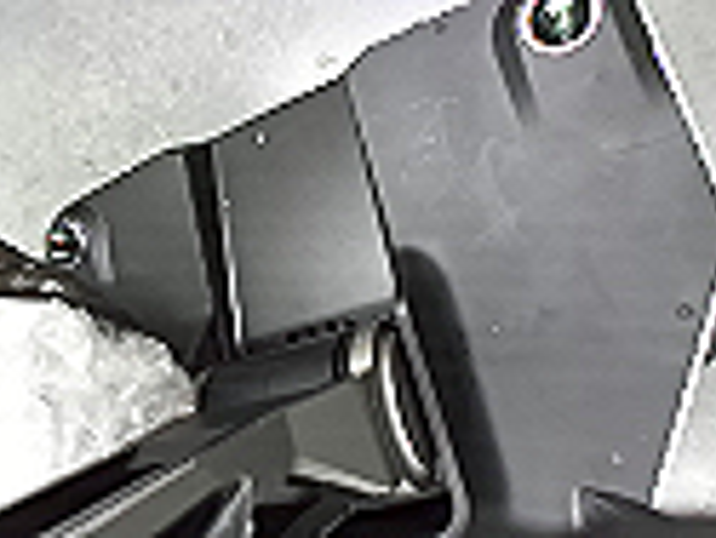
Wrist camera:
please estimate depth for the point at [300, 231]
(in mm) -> Its depth is about 521 millimetres.
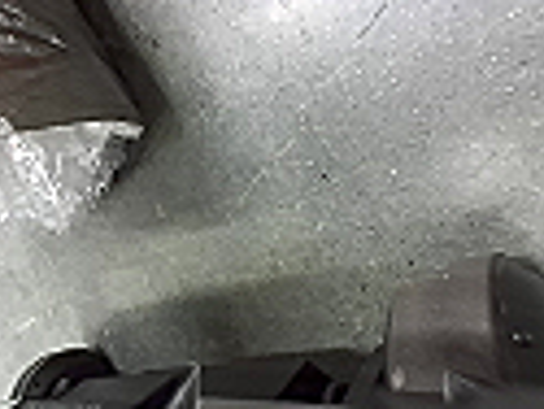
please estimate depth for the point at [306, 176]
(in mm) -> Its depth is about 325 millimetres.
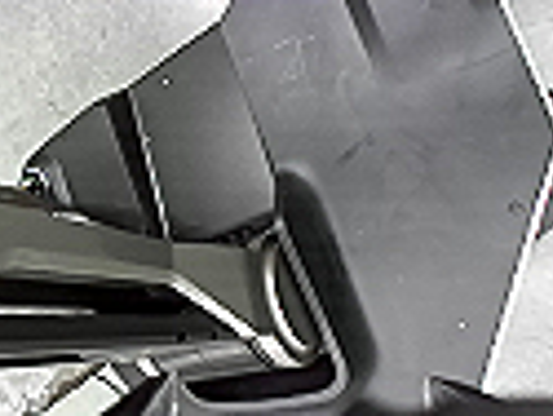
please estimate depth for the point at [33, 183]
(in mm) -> Its depth is about 560 millimetres.
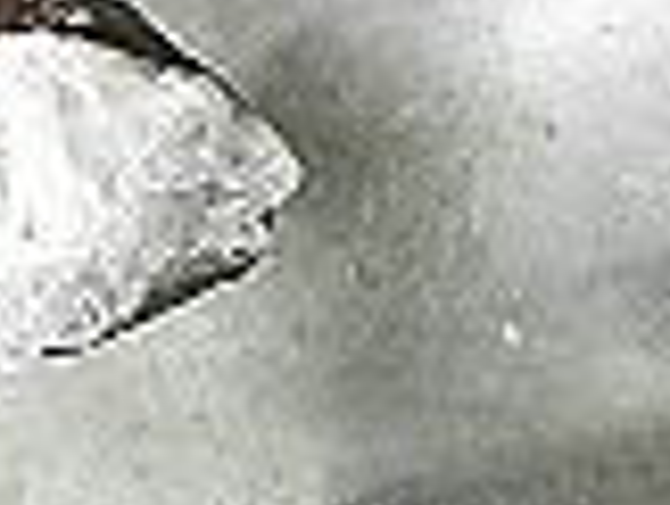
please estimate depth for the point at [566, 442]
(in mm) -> Its depth is about 597 millimetres.
